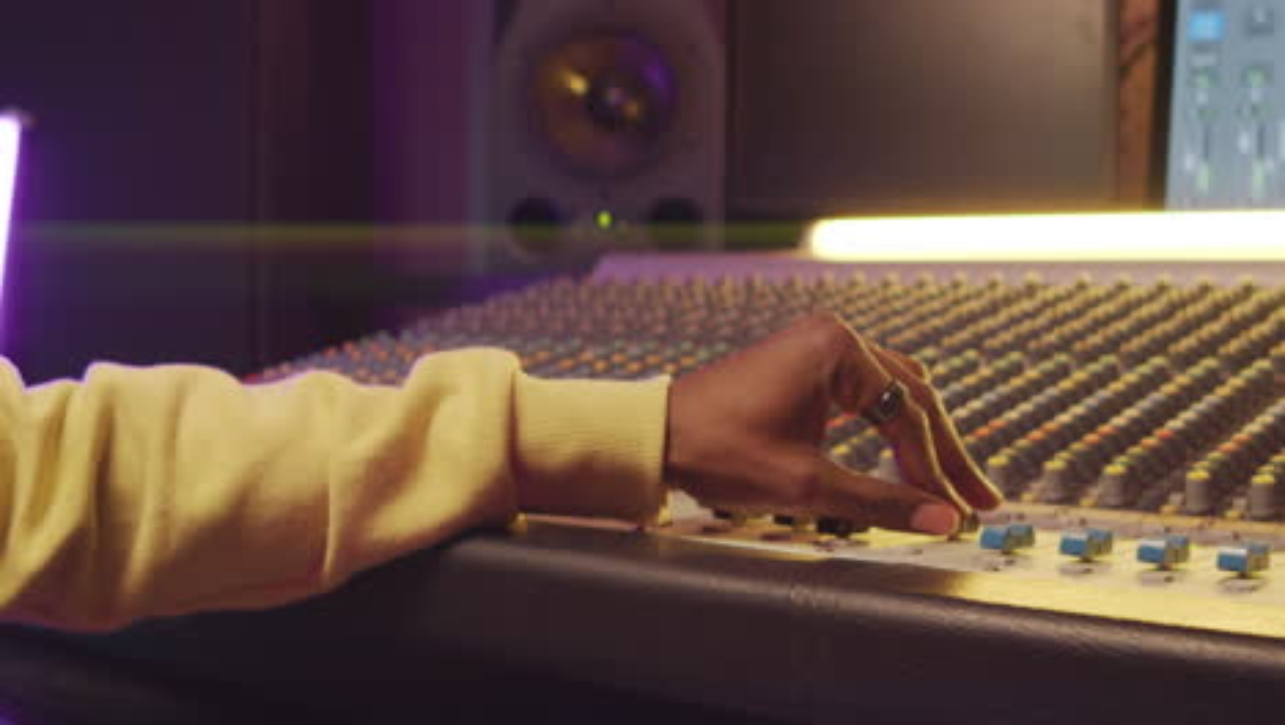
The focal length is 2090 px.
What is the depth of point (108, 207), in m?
2.486
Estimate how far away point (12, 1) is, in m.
2.448
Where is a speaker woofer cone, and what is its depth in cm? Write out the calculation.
Pixel: (605, 102)
Edges: (536, 124), (676, 81)
Span in the image = sqrt((676 - 536)**2 + (124 - 81)**2) = 146 px
True span ~ 16.5 cm
Distance from the camera = focal length * true span / span in the image = 2090 * 16.5 / 146 = 236.2 cm
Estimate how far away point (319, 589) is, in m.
1.143
